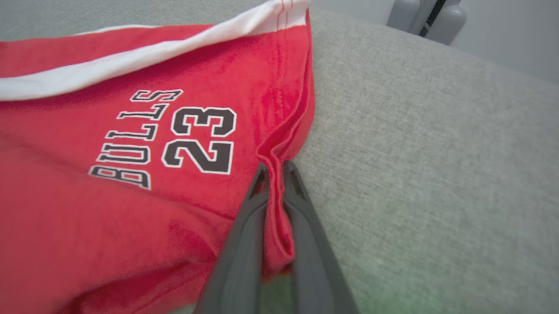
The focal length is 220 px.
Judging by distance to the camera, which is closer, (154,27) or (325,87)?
(325,87)

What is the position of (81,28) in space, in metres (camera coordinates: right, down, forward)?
(-0.166, -0.105, 0.175)

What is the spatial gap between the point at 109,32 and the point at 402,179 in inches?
8.85

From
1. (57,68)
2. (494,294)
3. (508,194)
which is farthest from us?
(57,68)

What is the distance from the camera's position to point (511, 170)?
11.2 centimetres

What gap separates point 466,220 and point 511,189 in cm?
3.7

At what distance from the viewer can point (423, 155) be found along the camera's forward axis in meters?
0.115

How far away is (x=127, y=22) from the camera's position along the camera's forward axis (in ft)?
0.587

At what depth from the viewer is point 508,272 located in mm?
87

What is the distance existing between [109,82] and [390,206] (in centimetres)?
19.0

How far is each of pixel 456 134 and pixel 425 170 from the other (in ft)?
0.118

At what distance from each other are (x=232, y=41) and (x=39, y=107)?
5.39 inches

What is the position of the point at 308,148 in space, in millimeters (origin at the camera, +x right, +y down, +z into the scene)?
(16, -2, 116)

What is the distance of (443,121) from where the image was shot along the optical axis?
0.127 metres

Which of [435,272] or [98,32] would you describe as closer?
[435,272]

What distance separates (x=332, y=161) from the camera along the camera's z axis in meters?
0.112

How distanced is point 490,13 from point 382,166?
1.207 feet

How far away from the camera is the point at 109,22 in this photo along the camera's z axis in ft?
0.587

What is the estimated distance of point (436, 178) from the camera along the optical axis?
0.109m

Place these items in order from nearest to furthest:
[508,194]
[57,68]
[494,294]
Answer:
1. [494,294]
2. [508,194]
3. [57,68]

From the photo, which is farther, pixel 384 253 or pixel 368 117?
pixel 368 117

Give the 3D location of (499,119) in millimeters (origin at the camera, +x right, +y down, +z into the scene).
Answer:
(140, -20, 130)

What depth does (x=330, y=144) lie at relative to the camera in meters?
0.117
